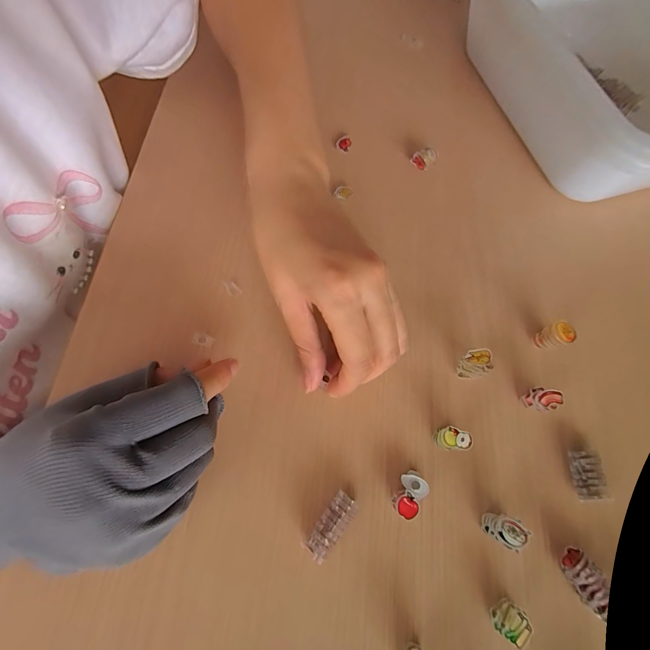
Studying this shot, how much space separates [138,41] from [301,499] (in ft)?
0.98

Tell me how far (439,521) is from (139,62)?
0.36 m

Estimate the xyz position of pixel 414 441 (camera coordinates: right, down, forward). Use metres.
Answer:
(0.055, 0.071, 0.210)

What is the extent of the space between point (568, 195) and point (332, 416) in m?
0.25

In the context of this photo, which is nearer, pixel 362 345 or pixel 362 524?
pixel 362 345

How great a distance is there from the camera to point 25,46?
0.17m

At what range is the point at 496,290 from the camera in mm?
247

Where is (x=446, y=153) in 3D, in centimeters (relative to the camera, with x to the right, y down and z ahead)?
(10.1, -14.2, 28.5)

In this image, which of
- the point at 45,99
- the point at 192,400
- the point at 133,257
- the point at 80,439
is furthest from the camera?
the point at 133,257

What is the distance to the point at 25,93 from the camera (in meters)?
0.18

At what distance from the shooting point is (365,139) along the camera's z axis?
29.0cm

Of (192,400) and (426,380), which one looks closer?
(192,400)

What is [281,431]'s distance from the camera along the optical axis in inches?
8.21

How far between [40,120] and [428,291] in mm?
251

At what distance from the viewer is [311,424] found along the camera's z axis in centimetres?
21.2

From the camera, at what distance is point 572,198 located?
0.27 m

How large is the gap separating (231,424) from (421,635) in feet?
0.49

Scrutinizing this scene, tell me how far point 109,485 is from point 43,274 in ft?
0.51

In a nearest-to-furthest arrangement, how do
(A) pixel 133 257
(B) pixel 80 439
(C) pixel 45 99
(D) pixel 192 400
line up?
(B) pixel 80 439
(D) pixel 192 400
(C) pixel 45 99
(A) pixel 133 257

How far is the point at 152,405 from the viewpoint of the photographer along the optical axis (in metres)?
0.15

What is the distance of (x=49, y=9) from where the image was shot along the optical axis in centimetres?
17.1

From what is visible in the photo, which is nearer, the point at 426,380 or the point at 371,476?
the point at 371,476

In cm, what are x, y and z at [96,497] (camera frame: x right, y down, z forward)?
(-9.1, 6.9, 13.7)
